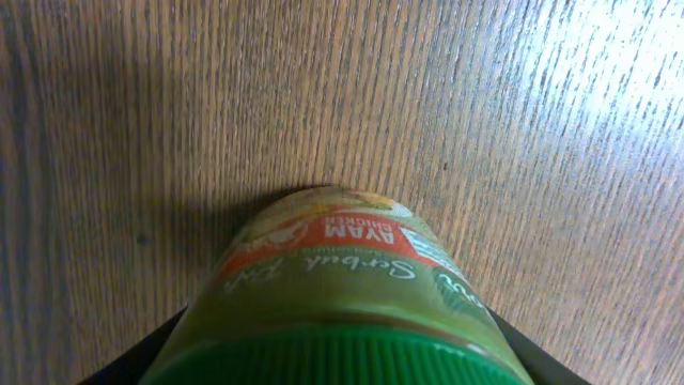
Prompt: How far away does the spot at [661, 97] sit from the point where this was shot?
Response: Its depth is about 9.2 centimetres.

Prompt: Is the spot at [605, 22] farther from the camera than the spot at [150, 347], or is it the other way around?
Response: The spot at [605, 22].

Prompt: Which is the more faraway one, the spot at [502, 328] or the spot at [237, 168]?
Response: I'd go with the spot at [237, 168].

Prompt: How far away from the viewer does the spot at [328, 184] sit?
Response: 9.8 centimetres or so.

